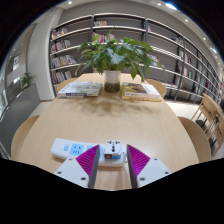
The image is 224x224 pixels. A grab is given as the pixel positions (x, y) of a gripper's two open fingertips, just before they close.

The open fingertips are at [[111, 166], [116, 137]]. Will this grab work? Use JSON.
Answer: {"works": true}

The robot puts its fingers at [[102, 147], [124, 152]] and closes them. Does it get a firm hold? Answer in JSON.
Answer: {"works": true}

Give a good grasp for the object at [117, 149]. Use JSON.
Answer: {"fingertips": [[100, 150], [125, 151]]}

